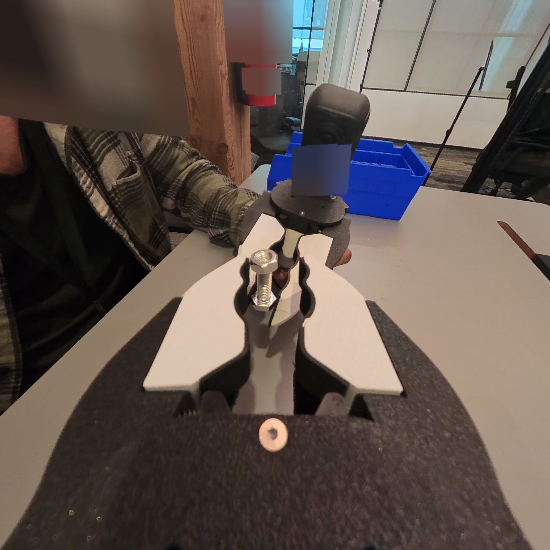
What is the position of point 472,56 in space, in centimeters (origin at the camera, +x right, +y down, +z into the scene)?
(293.5, -325.5, 342.9)

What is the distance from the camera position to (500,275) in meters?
0.36

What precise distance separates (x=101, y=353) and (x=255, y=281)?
19.2cm

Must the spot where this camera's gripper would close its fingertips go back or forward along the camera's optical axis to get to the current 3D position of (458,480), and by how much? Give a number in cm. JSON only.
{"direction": "back", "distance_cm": 9.7}

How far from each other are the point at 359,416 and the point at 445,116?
549.3 centimetres

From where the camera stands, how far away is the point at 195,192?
39.0cm

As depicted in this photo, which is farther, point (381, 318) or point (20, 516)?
point (20, 516)

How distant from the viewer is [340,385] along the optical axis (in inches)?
2.51

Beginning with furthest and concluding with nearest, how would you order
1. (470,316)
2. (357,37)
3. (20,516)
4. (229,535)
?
(357,37) → (470,316) → (20,516) → (229,535)

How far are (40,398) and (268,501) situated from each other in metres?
0.27

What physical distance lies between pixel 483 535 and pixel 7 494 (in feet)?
0.90

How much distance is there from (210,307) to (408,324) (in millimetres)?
276

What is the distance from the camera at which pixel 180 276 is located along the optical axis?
32.7 cm

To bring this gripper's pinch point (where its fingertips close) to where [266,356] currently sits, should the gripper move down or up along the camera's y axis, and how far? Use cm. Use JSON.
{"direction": "down", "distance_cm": 9.6}

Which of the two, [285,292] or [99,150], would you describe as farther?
[99,150]

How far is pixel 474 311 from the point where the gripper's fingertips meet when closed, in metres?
0.31

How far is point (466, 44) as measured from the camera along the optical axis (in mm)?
3377

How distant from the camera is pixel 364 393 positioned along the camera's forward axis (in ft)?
0.20

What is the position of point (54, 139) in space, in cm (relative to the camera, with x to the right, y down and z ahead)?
(-23.4, -14.3, 24.4)

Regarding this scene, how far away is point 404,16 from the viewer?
3.35 meters

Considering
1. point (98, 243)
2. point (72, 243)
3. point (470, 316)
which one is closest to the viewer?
point (72, 243)

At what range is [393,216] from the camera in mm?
474

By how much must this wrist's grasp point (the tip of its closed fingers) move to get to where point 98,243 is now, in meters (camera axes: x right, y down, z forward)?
(-0.243, -0.034, 0.175)

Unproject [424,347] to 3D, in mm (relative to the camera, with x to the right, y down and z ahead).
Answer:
(169, 82, 261)

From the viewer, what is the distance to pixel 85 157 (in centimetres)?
27.9

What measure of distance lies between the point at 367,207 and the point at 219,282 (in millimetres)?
450

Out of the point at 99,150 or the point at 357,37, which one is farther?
the point at 357,37
